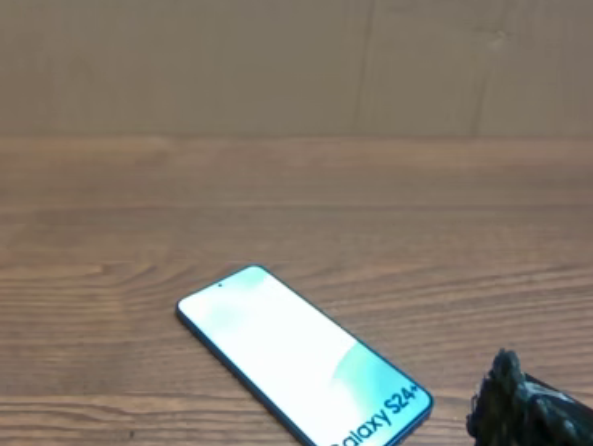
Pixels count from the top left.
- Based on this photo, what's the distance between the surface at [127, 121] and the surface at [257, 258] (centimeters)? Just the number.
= 28.5
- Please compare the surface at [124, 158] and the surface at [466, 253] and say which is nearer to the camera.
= surface at [466, 253]
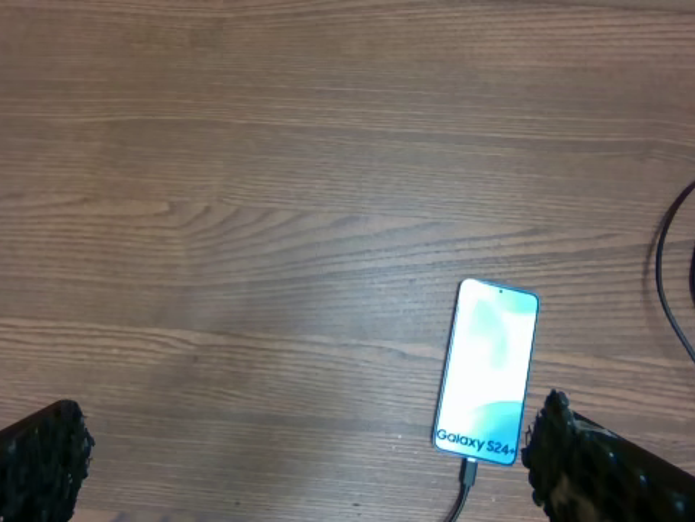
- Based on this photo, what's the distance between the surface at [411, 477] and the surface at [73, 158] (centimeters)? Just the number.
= 44.8
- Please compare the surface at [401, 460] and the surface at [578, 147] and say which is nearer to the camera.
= surface at [401, 460]
